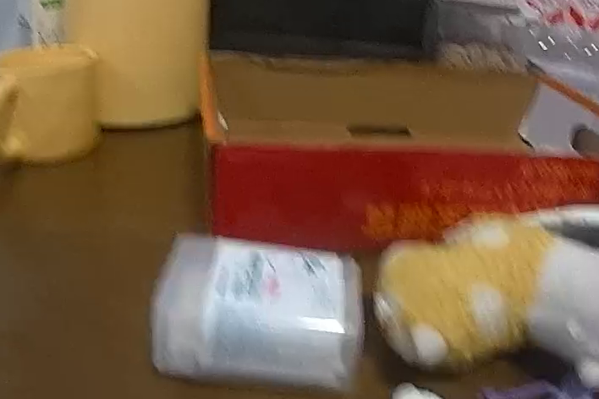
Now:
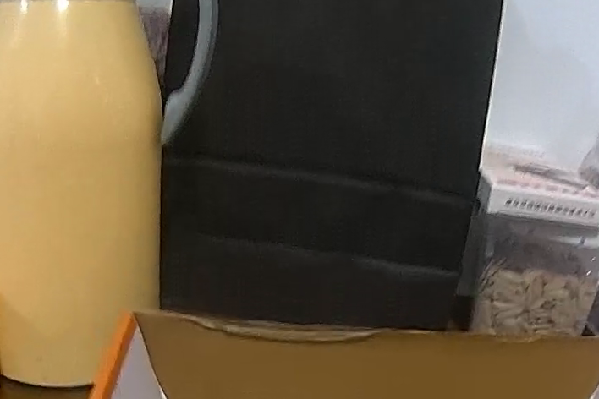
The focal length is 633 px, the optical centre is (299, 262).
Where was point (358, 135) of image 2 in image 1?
out of view
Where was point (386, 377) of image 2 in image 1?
[378, 98]
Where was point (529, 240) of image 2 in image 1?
[471, 30]
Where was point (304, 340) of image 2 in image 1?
[322, 71]
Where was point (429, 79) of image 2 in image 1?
out of view
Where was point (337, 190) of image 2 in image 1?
out of view
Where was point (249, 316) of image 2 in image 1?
hidden
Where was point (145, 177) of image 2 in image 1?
out of view
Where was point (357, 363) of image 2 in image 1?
[358, 88]
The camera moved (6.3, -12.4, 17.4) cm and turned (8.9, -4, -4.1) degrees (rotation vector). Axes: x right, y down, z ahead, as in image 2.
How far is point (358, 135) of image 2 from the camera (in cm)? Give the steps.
Match in image 1: out of view, so can't triangulate
Estimated depth ~ 46.8 cm
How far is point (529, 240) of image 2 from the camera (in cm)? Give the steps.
Match in image 1: (471, 30)
Lens distortion: too large to triangulate
Estimated depth ~ 46.4 cm
